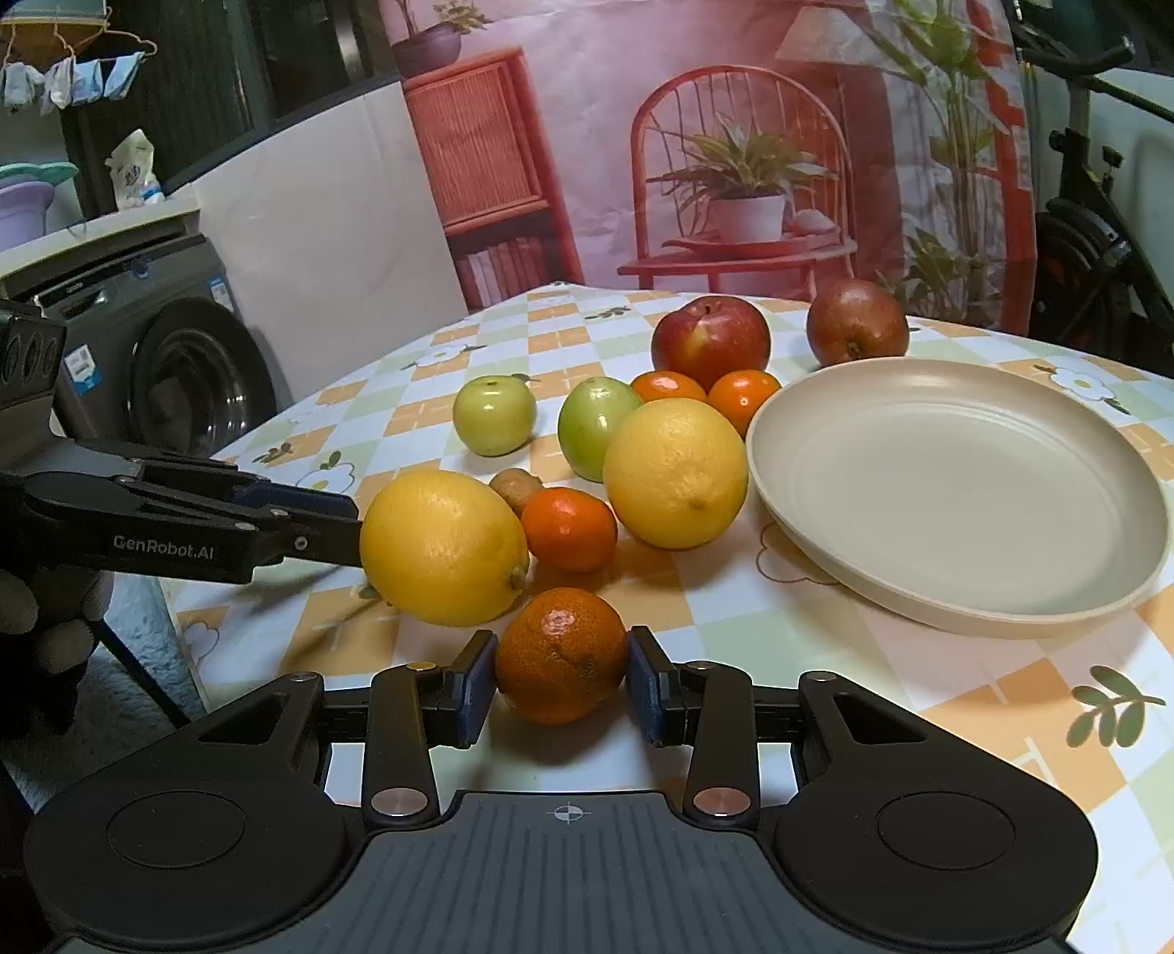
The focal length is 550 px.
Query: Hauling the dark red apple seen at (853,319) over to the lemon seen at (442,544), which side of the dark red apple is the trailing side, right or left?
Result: Right
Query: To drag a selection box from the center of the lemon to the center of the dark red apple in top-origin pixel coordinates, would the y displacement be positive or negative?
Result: Negative
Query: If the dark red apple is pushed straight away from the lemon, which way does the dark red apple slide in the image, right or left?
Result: Right
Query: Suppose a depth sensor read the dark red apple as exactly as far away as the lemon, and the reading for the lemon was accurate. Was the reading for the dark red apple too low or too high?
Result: Too low
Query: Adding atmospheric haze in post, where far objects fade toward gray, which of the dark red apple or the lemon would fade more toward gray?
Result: The dark red apple
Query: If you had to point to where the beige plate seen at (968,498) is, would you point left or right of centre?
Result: Right
